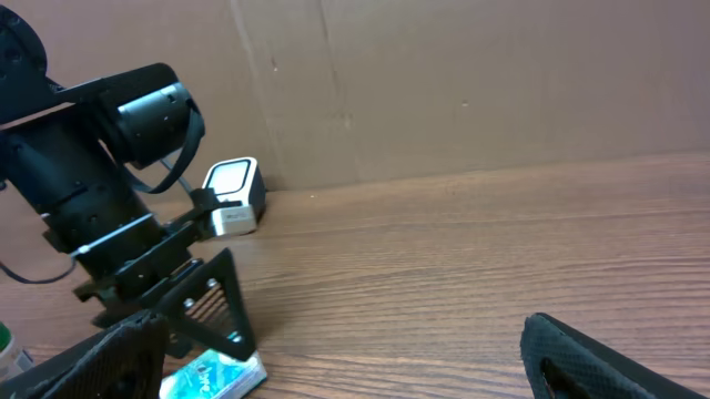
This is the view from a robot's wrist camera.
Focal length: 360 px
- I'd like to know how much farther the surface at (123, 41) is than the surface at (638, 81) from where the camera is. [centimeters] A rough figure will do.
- Approx. 14 cm.
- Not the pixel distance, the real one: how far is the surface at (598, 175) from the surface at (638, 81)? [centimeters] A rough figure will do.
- Approx. 14 cm.
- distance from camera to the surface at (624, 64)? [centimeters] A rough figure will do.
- Approx. 49 cm.
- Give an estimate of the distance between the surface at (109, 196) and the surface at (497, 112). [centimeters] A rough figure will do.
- Approx. 52 cm.
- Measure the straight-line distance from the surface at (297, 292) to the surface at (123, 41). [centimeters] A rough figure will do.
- Approx. 57 cm.
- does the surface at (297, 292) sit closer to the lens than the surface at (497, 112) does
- Yes.
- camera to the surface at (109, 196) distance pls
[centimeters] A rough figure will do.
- Approx. 25 cm.
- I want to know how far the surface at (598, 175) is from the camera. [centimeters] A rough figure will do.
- Approx. 52 cm.
